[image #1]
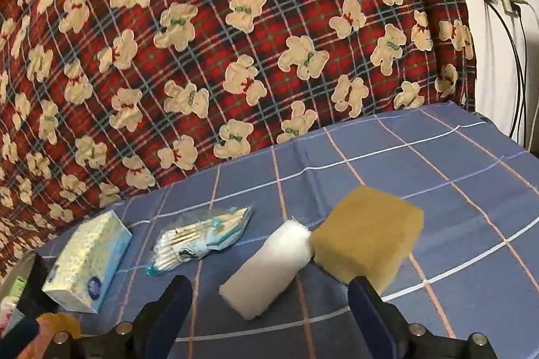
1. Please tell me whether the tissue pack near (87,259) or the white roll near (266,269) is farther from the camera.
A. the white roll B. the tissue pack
B
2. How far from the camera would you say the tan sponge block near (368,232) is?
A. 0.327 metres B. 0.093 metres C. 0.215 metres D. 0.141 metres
D
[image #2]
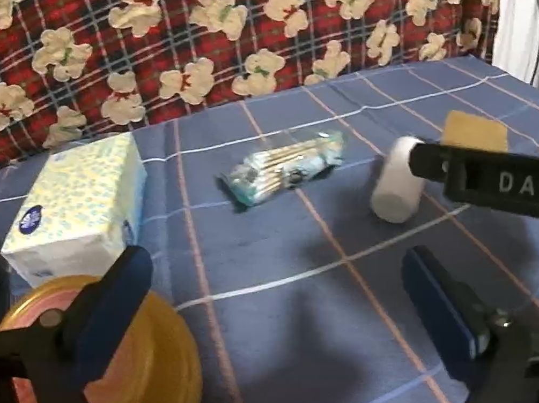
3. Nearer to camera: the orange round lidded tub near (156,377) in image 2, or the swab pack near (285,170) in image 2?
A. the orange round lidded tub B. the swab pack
A
